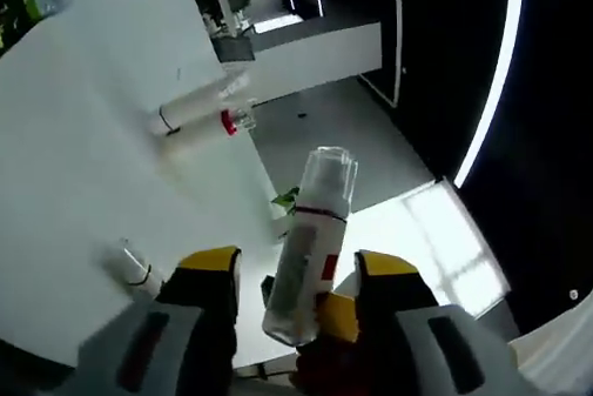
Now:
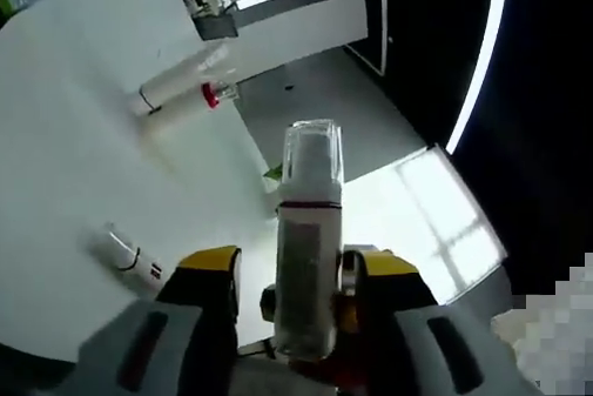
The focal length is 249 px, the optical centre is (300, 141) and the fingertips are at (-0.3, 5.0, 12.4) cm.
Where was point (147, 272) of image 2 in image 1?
[157, 288]
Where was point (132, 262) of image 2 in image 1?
[142, 278]
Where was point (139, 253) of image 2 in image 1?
[150, 270]
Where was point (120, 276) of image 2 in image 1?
[130, 291]
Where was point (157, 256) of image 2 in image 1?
[167, 273]
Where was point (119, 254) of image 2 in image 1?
[130, 269]
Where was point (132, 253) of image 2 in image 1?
[143, 269]
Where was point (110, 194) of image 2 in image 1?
[126, 210]
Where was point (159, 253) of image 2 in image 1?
[168, 270]
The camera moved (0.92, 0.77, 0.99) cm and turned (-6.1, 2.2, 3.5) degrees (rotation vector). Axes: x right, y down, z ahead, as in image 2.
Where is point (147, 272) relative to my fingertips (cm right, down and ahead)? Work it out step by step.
In image 1: (157, 288)
Lens distortion: too large to triangulate
Depth by eye: about 18.7 cm
Right of the camera: about -15.2 cm
Down from the camera: about 13.0 cm
From the fingertips = (right, down, depth) - fingertips = (-15.2, 13.0, 18.7) - (-0.3, 5.0, 12.4) = (-14.9, 8.0, 6.3) cm
Between the fingers? no
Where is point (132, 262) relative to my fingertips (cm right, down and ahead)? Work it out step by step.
In image 1: (142, 278)
Lens distortion: too large to triangulate
Depth by eye: about 17.5 cm
Right of the camera: about -16.0 cm
Down from the camera: about 11.5 cm
From the fingertips = (right, down, depth) - fingertips = (-16.0, 11.5, 17.5) - (-0.3, 5.0, 12.4) = (-15.7, 6.5, 5.1) cm
Between the fingers? no
